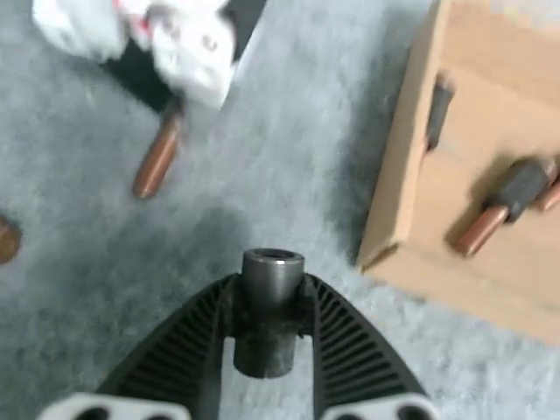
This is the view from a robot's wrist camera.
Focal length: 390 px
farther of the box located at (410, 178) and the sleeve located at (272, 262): The box
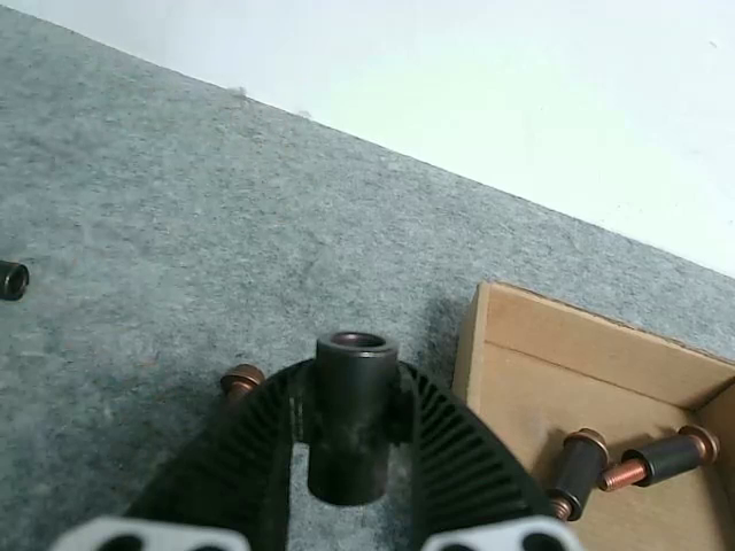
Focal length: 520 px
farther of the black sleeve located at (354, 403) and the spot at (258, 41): The spot at (258, 41)
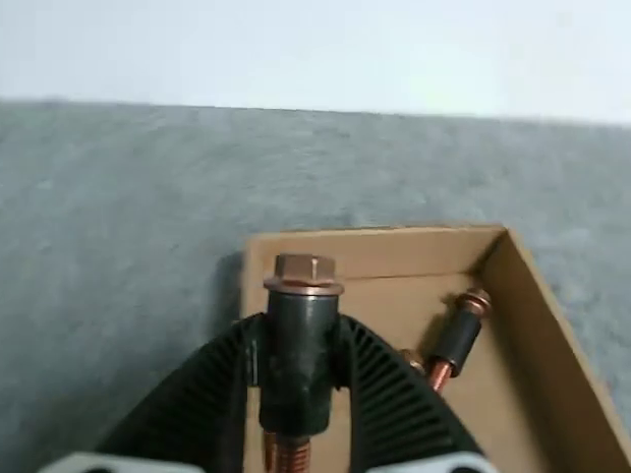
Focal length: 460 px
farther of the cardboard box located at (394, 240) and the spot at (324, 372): The cardboard box located at (394, 240)
